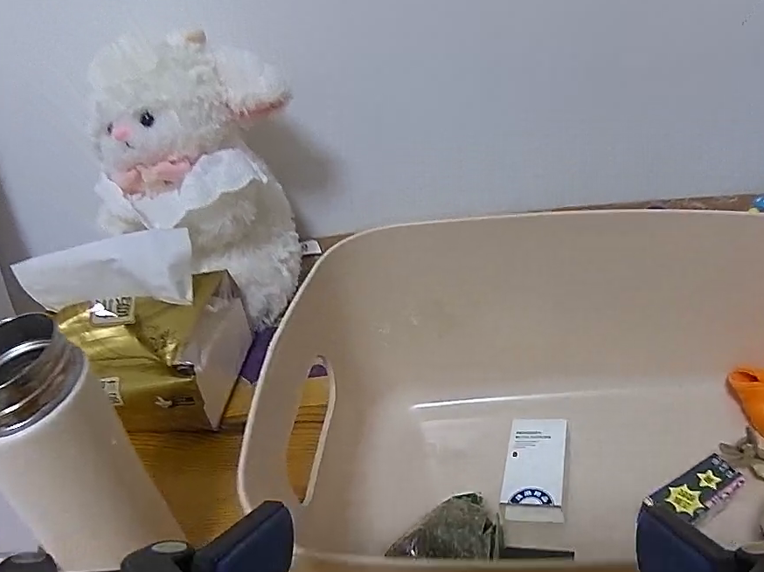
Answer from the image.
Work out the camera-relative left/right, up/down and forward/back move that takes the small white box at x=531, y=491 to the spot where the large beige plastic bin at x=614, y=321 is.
right 4.9 cm, up 8.4 cm, forward 4.2 cm

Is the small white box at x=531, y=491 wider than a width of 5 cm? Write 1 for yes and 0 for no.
0

